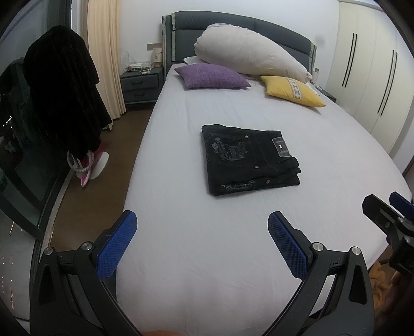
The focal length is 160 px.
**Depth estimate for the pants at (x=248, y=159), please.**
approx. 29.9 centimetres

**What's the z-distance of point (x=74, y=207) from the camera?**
approx. 87.9 centimetres

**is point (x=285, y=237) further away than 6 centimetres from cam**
yes

